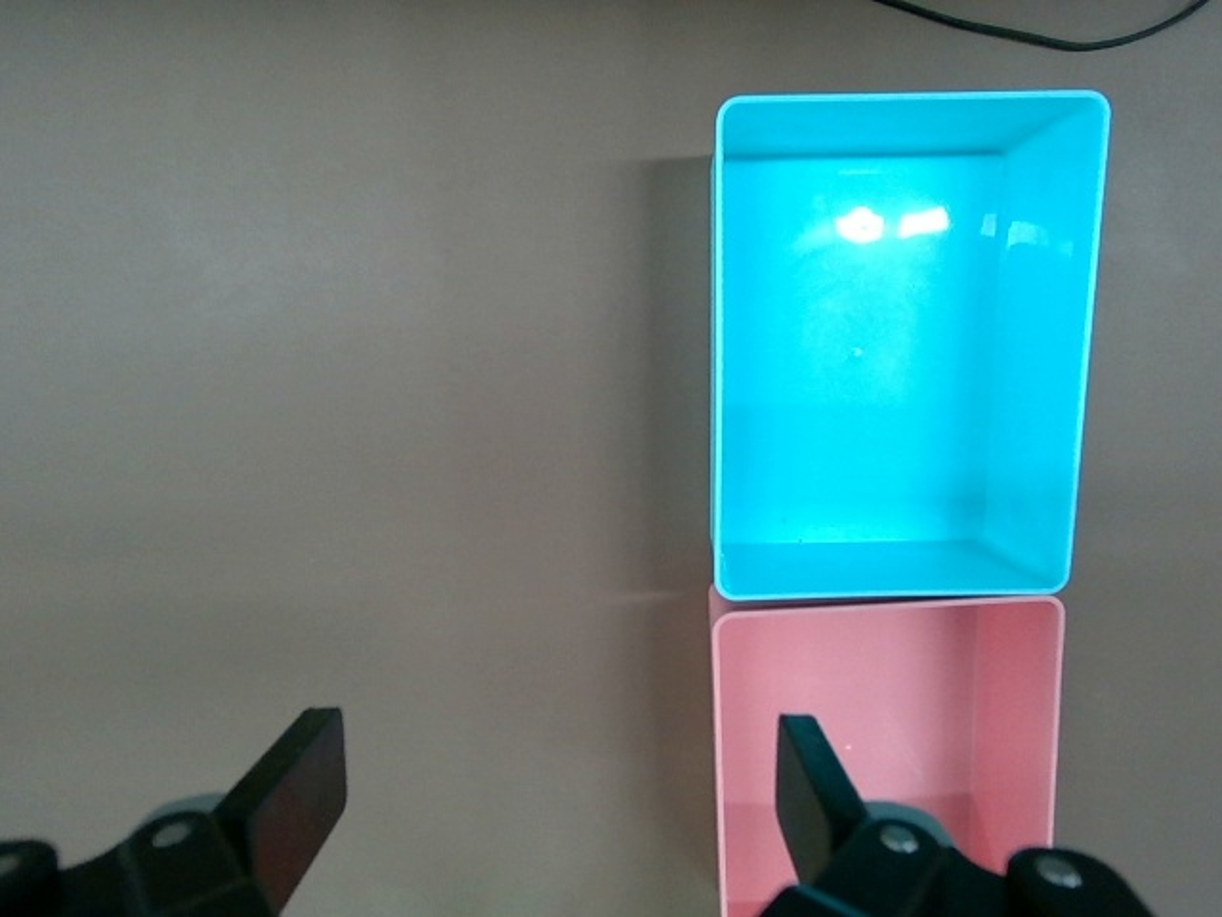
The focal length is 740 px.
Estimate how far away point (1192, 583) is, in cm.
59.6
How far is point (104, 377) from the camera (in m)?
0.578
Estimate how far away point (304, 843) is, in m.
0.130
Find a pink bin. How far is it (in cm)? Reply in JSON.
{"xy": [936, 696], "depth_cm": 61.1}
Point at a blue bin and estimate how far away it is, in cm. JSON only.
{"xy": [905, 239], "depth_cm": 55.8}
